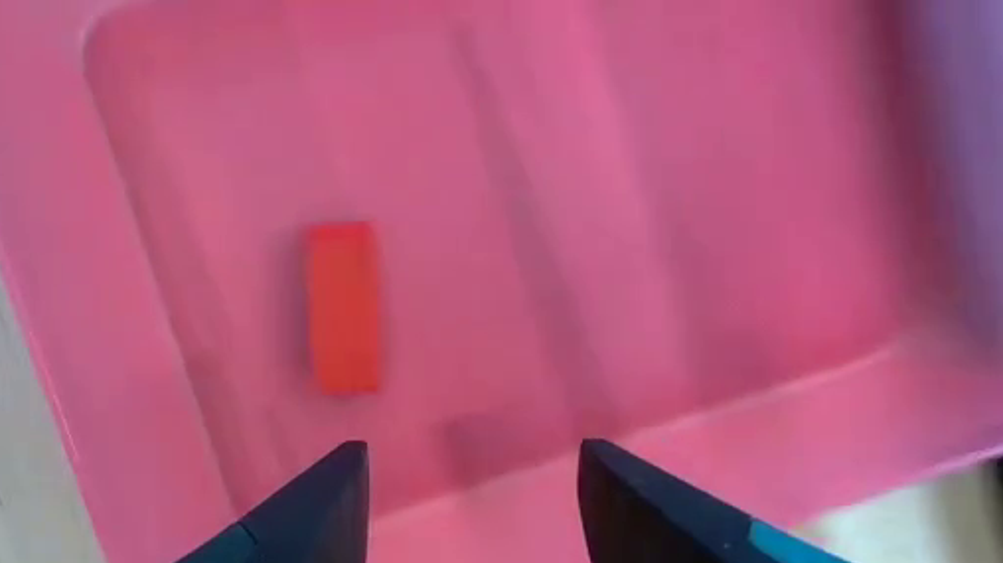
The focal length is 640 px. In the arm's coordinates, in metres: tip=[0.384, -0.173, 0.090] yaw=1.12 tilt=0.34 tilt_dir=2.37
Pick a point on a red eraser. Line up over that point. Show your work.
Red eraser: at (344, 305)
Where the gripper would land: (423, 402)
Offset right in the picture ≈ -0.025 m
Offset up in the picture ≈ 0.031 m
Picture right, in the arm's axes = (cos(yaw), sin(yaw)) = (cos(1.12), sin(1.12)) = (0.436, 0.900)
Picture up, in the arm's axes = (-sin(yaw), cos(yaw)) = (-0.900, 0.436)
Move = offset right × picture right + offset up × picture up = -0.025 × (0.436, 0.900) + 0.031 × (-0.900, 0.436) = (-0.039, -0.009) m
Target = tip + move = (0.384, -0.173) + (-0.039, -0.009) = (0.345, -0.182) m
Distance to move = √((-0.039)² + (-0.009)²) = 0.040 m
Lined up to begin with (within 0.02 m)? 0.040 ≥ 0.02, so no
